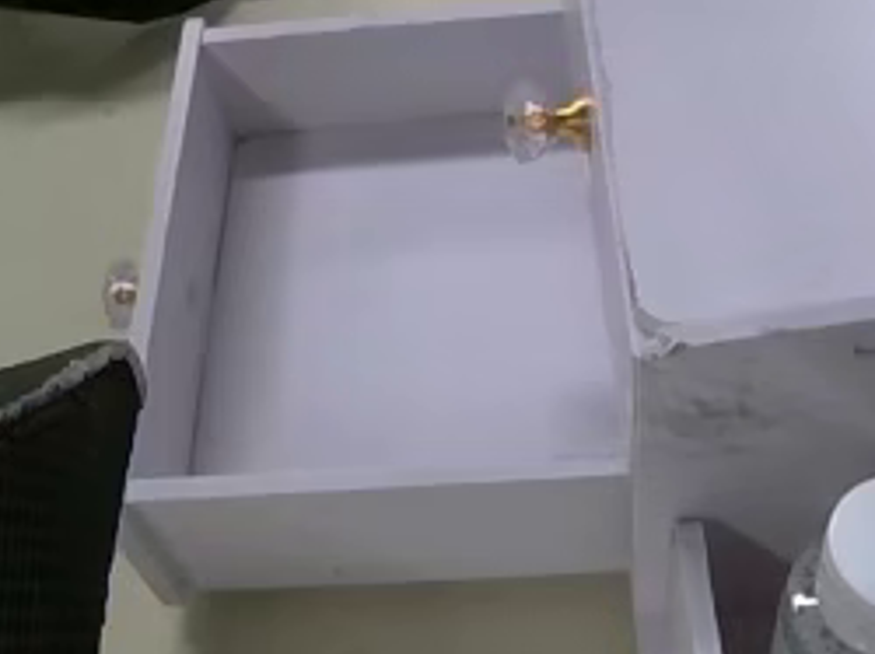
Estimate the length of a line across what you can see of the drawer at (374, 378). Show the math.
Actual size ≈ 15.0 cm
Edges: (362, 23), (382, 583)
Size in pixels = √((382 - 362)² + (583 - 23)²) = 560 px
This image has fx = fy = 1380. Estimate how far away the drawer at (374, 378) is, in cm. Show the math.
Depth = focal length · actual size / size in pixels = 1380 · 15.0 / 560 = 37.0 cm
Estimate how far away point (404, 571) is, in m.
0.330
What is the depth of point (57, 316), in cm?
39.0
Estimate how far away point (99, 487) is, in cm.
9.3
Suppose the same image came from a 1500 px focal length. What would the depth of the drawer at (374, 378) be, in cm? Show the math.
Depth = focal length · actual size / size in pixels = 1500 · 15.0 / 560 = 40.2 cm
